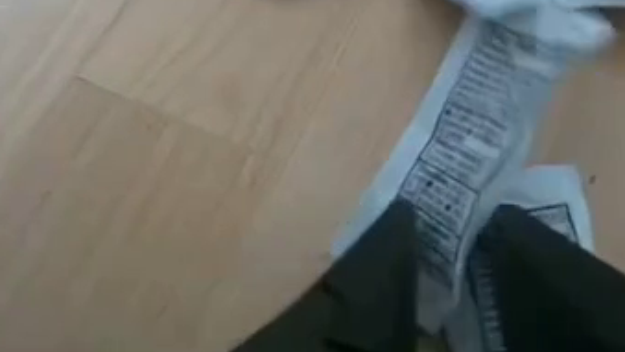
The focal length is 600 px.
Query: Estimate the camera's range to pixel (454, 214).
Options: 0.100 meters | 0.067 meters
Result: 0.100 meters
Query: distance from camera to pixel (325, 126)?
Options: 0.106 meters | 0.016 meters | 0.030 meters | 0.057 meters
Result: 0.106 meters
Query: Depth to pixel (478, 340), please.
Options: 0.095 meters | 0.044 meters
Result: 0.095 meters
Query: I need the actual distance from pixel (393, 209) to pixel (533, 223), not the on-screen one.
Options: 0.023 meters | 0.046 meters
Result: 0.023 meters
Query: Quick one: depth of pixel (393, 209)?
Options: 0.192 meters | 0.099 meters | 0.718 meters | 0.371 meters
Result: 0.099 meters
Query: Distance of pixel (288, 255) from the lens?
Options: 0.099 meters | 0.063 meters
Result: 0.099 meters
